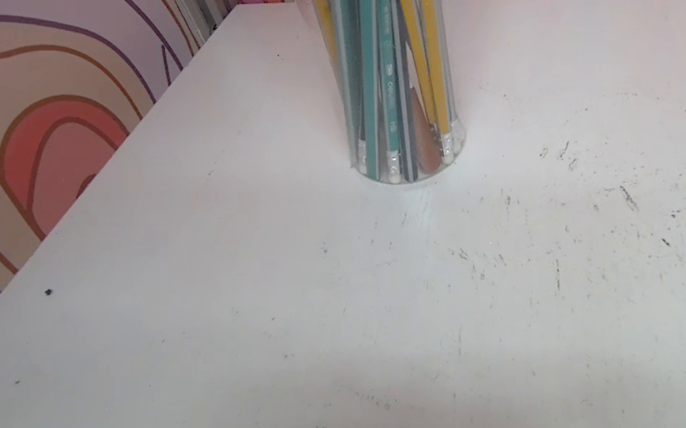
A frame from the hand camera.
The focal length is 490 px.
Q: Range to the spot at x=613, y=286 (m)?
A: 0.186
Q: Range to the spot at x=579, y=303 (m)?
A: 0.187
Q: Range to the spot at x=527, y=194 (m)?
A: 0.233
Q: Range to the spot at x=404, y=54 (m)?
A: 0.222
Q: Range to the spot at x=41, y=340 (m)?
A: 0.263
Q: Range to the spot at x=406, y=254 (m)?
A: 0.232
